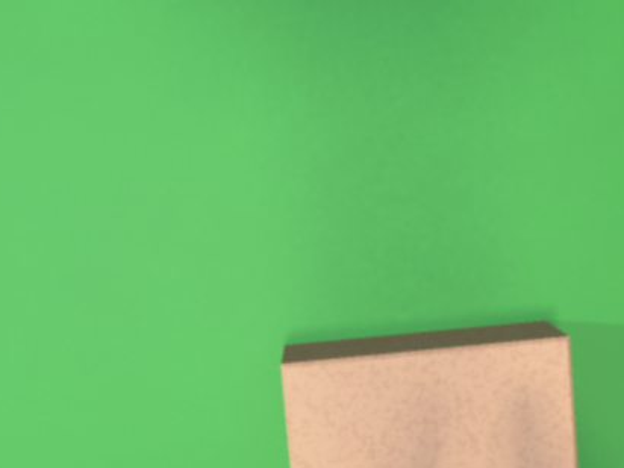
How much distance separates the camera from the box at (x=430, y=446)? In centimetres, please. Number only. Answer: 20.1
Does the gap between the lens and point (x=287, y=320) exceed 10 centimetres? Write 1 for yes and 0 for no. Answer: 1
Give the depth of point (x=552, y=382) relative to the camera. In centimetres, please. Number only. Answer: 20.0
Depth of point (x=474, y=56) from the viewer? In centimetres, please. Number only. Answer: 21.9
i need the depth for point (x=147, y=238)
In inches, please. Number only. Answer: 8.7
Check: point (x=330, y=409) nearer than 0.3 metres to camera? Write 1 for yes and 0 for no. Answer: 1
